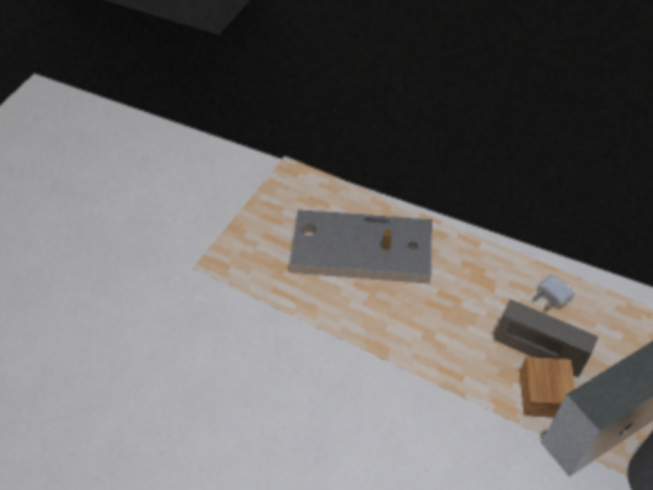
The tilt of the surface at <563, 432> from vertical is 0 deg.
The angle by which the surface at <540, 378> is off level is 0 deg.
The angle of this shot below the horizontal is 52 deg.
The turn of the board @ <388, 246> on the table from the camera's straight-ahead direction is 85 deg.
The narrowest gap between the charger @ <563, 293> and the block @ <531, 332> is 42 mm.
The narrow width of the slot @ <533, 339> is 26 mm.
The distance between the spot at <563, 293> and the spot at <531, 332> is 93 mm.
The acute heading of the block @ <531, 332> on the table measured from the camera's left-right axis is 29 deg.
